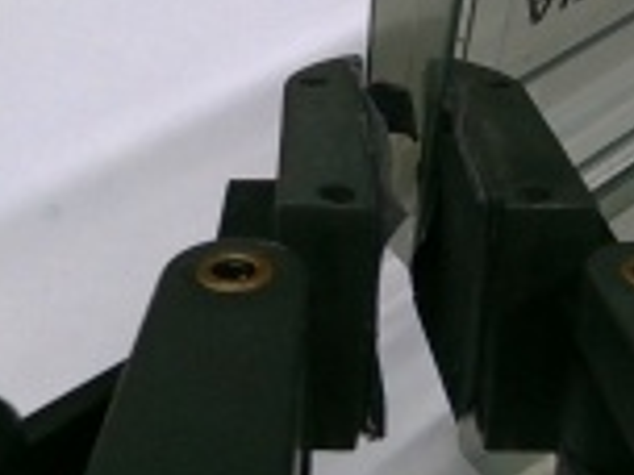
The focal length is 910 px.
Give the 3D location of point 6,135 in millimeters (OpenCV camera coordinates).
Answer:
(-64, -21, 187)

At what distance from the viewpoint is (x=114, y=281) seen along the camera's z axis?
16.3cm

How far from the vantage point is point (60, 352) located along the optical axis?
0.507 ft

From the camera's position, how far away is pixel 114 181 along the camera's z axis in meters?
0.178

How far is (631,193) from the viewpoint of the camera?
12.4 centimetres

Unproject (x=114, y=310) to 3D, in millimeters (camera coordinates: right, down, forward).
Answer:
(-35, 12, 159)

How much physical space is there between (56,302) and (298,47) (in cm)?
7.9

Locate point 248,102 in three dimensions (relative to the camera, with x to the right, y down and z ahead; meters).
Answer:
(-0.014, -0.029, 0.191)

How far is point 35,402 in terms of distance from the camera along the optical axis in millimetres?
146

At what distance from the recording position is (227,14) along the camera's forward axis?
0.209 metres

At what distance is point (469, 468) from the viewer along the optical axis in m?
0.139

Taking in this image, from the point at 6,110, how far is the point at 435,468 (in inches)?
4.58

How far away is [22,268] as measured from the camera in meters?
0.166

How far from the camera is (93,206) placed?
0.572 ft
